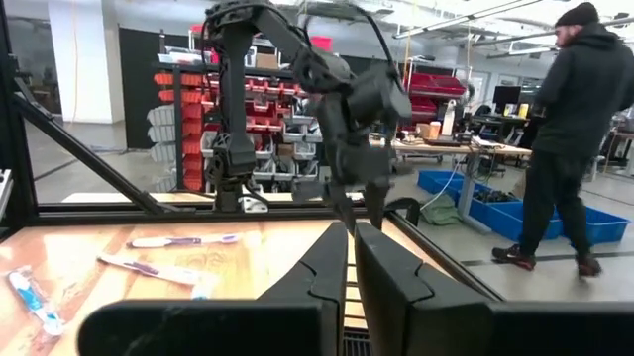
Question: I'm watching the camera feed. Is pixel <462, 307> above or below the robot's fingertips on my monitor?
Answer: below

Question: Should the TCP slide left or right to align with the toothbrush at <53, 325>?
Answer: left

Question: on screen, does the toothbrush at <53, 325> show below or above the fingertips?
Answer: below

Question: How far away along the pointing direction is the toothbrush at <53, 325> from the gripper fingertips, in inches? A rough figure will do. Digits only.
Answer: 7

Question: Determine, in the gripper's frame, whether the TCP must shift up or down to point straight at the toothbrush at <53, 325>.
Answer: down

